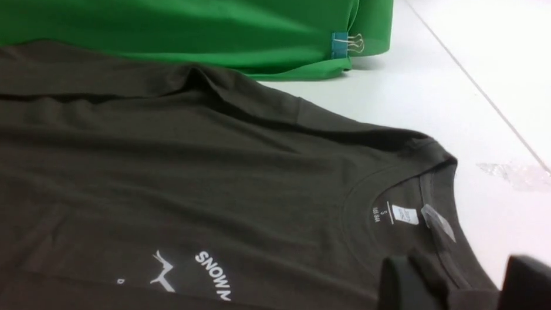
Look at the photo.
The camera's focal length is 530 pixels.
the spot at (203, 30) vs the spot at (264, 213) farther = The spot at (203, 30).
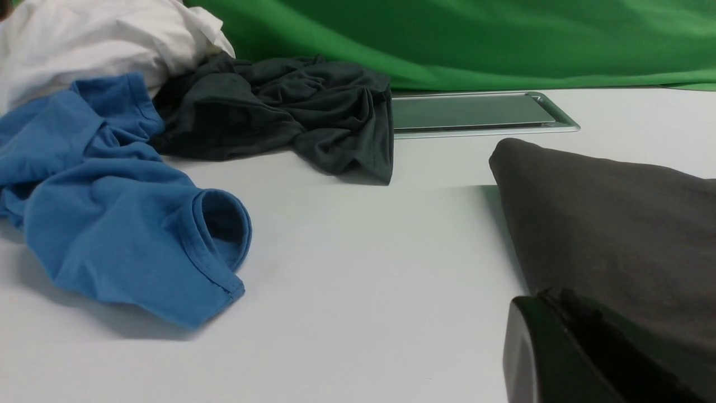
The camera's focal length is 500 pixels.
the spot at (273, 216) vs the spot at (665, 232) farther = The spot at (273, 216).
